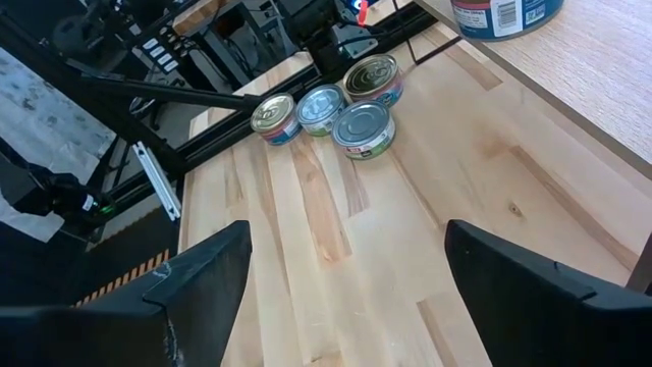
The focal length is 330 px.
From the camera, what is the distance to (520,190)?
0.336 meters

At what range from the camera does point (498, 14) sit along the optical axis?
239 millimetres

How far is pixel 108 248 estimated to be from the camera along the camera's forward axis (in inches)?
87.23

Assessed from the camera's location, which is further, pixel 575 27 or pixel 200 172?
pixel 200 172

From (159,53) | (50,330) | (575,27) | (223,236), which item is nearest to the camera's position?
(50,330)

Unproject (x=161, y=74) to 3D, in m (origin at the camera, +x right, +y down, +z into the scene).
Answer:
(-0.822, -0.543, 1.672)

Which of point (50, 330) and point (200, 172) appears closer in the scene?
point (50, 330)

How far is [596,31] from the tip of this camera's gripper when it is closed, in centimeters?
23.9

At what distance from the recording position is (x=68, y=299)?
2130mm

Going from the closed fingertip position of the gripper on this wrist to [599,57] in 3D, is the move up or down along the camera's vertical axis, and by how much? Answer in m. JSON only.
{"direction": "up", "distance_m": 0.098}

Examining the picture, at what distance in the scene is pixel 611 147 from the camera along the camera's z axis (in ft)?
0.604

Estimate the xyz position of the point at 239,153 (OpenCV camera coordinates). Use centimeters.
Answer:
(-15.6, -5.3, 61.6)

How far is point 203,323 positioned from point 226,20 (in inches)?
73.64

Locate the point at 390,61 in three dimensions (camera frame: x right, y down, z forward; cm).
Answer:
(9.8, -17.8, 49.0)

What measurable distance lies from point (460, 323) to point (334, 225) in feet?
0.593

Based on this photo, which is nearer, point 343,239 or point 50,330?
point 50,330

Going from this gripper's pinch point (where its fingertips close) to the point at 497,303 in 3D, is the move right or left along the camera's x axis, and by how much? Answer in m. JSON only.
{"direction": "right", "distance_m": 0.032}

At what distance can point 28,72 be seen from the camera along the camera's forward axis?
8.794ft

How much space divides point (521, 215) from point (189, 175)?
1.852 ft

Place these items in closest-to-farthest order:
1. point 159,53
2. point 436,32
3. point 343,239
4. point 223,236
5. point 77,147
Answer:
point 223,236
point 343,239
point 436,32
point 159,53
point 77,147

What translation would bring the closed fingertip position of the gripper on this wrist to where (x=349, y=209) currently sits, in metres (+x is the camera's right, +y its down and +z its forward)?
(0.022, 0.016, 0.314)

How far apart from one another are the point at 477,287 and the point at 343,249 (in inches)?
12.12

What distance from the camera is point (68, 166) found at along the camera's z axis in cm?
258.7

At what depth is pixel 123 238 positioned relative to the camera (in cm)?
220.6

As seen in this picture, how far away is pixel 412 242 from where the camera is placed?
0.358 meters

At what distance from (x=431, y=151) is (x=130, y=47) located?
1634mm

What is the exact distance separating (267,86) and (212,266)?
684mm
